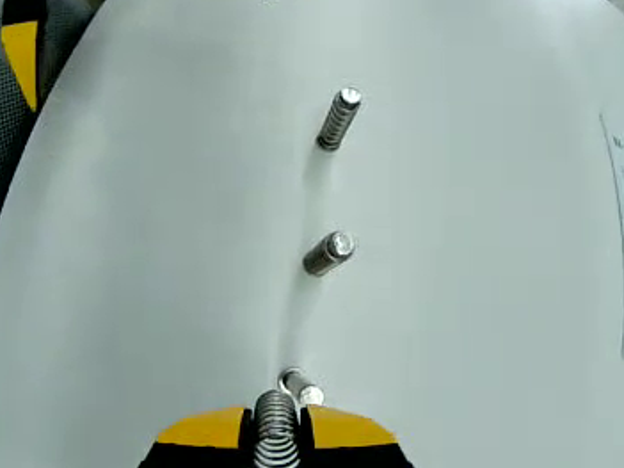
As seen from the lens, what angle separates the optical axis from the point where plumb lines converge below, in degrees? 19
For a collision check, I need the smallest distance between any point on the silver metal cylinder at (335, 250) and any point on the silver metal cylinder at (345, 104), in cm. 7.3
